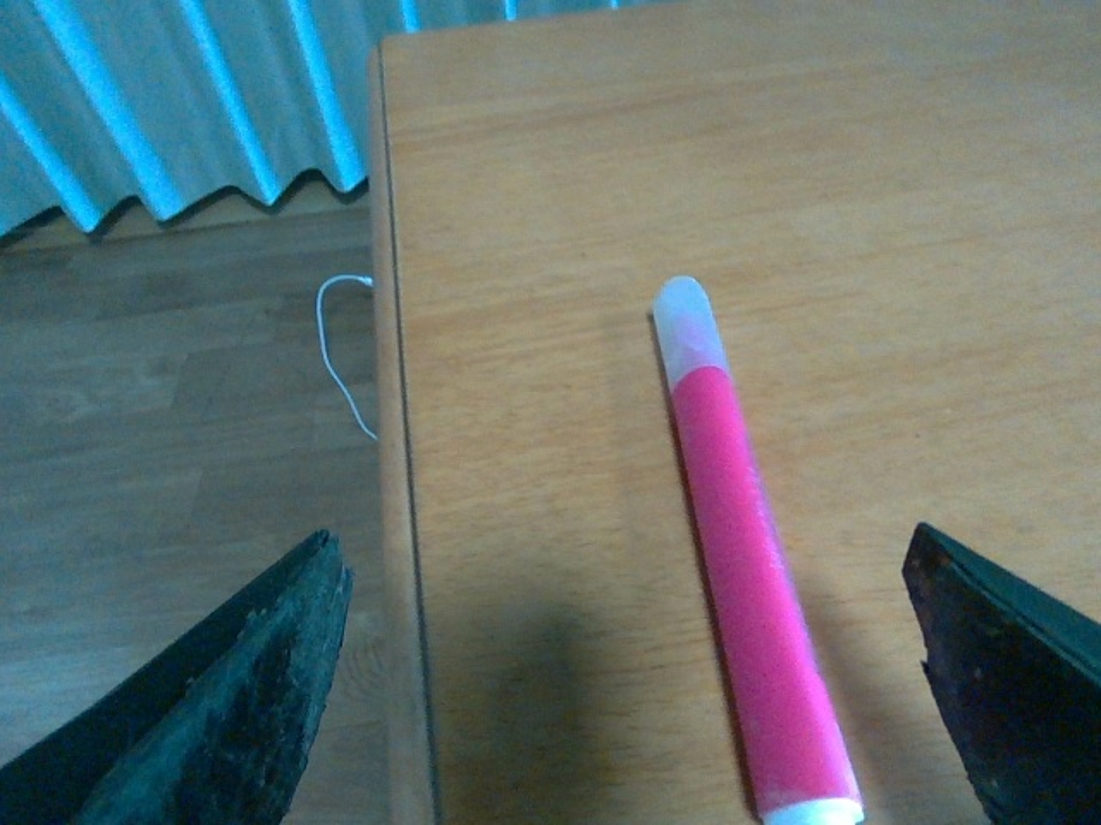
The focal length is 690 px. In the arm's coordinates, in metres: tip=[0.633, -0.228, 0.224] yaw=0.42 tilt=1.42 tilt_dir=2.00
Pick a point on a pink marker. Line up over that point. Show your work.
Pink marker: at (800, 769)
Spot straight below the gripper: (605, 711)
Gap right in the image: about 0.030 m
Gap up in the image: about -0.017 m
Image right, in the arm's axes = (cos(yaw), sin(yaw)) = (cos(0.42), sin(0.42)) = (0.913, 0.408)
Image up, in the arm's axes = (-sin(yaw), cos(yaw)) = (-0.408, 0.913)
Move = gap right * image right + gap up * image up = 0.030 * (0.913, 0.408) + (-0.017) * (-0.408, 0.913) = (0.034, -0.003) m
Goal = tip + move = (0.633, -0.228) + (0.034, -0.003) = (0.667, -0.231) m
Distance to move = sqrt(0.034^2 + (-0.003)^2) = 0.034 m
Lined up to begin with (within 0.02 m)? 0.034 >= 0.02, so no
